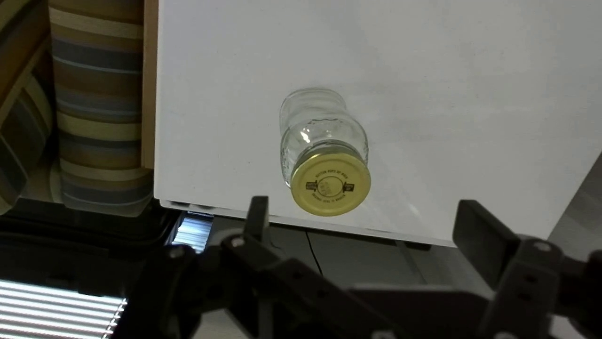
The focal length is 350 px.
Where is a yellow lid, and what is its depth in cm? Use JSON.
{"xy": [331, 174], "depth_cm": 27.5}
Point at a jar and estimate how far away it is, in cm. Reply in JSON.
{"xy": [325, 140], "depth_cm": 28.3}
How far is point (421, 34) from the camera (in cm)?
40.0
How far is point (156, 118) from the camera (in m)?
0.43
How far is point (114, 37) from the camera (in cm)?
42.8
